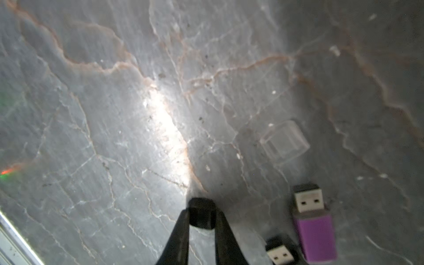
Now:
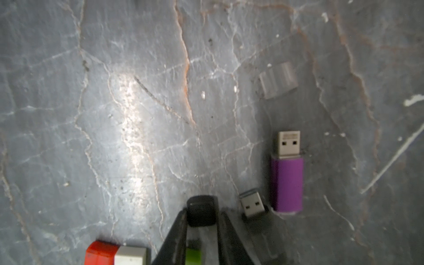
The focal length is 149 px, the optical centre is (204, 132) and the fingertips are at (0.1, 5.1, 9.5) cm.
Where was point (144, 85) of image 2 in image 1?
[154, 170]
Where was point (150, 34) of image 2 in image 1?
[144, 128]
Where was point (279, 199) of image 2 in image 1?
[307, 253]
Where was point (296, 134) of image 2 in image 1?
[316, 193]
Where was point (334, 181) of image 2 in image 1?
[378, 222]
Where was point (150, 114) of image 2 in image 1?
[166, 192]
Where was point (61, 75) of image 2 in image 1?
[92, 176]
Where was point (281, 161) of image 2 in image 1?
[302, 221]
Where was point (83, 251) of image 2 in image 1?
out of view
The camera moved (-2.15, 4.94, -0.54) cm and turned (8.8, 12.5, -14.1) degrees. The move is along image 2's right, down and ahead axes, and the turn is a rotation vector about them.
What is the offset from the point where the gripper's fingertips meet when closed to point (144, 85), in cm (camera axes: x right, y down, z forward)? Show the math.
In image 1: (154, 170)
Lens distortion: small
Without the rotation = (154, 170) rotated by (-8.8, -12.5, 14.1) degrees = (98, 181)
Disparity in y = 181 - 85 = 96 px
Pixels from centre = 181 - 132 = 49 px
Depth = (focal length · move down - pixels from centre · move ahead) / disparity = (149 · 4.94 - 49 · (-0.54)) / 96 = (736.06 - (-26.46)) / 96 = 762.52 / 96 = 7.9 cm
Right of the camera = (x - centre x) · depth / focal length = (144 - 204) · 7.9 / 149 = -3.2 cm
Down from the camera = (y - centre y) · depth / focal length = (85 - 132) · 7.9 / 149 = -2.5 cm
From the fingertips = (right, down, depth) - fingertips = (-3.2, -2.5, 7.9) - (0.1, 5.1, 9.5) = (-3.3, -7.6, -1.6) cm
Would closing now pinch that exact spot? no
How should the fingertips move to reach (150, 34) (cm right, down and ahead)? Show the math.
In image 1: (144, 128)
Lens distortion: small
Without the rotation = (144, 128) rotated by (-8.8, -12.5, 14.1) degrees = (102, 131)
Disparity in y = 131 - 34 = 97 px
Pixels from centre = 131 - 132 = -1 px
Depth = (focal length · move down - pixels from centre · move ahead) / disparity = (149 · 4.94 - (-1) · (-0.54)) / 97 = (736.06 - 0.54) / 97 = 735.52 / 97 = 7.6 cm
Right of the camera ≈ -2.7 cm
Down from the camera ≈ -4.7 cm
From the fingertips = (right, down, depth) - fingertips = (-2.7, -4.7, 7.6) - (0.1, 5.1, 9.5) = (-2.8, -9.8, -1.9) cm
Would closing now pinch that exact spot? no
